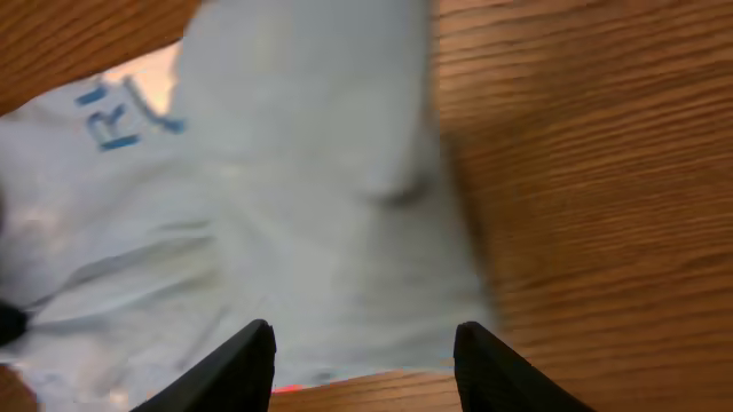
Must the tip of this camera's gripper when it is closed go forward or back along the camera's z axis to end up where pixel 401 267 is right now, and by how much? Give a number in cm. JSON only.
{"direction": "forward", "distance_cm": 13.2}

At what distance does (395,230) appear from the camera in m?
0.222

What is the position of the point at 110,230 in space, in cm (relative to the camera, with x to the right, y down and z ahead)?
(-18.4, 1.9, 26.8)

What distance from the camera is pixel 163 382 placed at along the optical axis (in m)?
0.297

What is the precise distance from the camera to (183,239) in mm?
256

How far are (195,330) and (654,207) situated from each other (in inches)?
11.87

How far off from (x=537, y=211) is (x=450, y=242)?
5.0cm

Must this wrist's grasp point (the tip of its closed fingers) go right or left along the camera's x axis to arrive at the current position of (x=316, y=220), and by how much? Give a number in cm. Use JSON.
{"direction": "left", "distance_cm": 2.9}

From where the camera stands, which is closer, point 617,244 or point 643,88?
point 643,88

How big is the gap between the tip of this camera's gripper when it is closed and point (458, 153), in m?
0.135

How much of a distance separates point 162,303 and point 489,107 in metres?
0.263

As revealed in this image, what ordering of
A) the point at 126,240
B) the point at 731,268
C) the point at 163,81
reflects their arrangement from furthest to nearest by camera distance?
the point at 126,240 → the point at 163,81 → the point at 731,268

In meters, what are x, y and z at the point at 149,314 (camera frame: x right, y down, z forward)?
(-0.163, 0.084, 0.281)

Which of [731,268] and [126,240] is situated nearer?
[731,268]

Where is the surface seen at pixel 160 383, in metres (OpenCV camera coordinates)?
(-0.164, 0.146, 0.298)

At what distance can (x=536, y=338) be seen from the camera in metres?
0.220

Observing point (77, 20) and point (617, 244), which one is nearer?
point (617, 244)

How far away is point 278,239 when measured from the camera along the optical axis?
240mm

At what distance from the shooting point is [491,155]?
19.9cm

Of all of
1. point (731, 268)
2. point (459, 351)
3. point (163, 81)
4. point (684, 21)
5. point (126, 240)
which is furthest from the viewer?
point (126, 240)

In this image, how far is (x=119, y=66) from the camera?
0.761 feet

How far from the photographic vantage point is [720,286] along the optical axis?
0.191 metres

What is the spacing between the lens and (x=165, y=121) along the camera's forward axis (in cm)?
23.5

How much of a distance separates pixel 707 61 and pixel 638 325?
138 mm

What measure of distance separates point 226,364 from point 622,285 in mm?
215

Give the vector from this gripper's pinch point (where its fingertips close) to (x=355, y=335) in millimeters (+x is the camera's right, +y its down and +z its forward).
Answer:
(-5, 53, 152)

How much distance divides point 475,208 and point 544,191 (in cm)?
3.7
